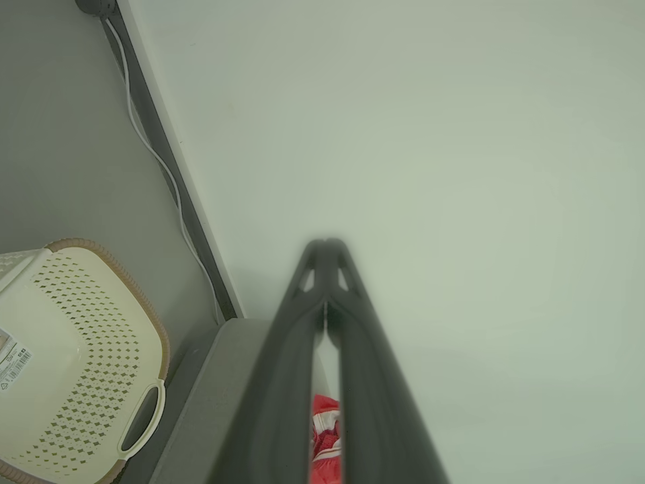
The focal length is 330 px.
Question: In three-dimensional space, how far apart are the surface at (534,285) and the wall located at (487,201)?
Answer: 24.9 centimetres

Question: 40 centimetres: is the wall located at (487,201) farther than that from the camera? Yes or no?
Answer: Yes

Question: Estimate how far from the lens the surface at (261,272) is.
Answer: 82.9 centimetres

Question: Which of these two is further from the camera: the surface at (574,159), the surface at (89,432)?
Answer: The surface at (574,159)

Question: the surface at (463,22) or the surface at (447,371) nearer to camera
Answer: The surface at (463,22)

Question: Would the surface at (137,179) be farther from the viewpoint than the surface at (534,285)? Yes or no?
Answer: No

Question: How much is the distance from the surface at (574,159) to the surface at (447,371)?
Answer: 64.8 centimetres

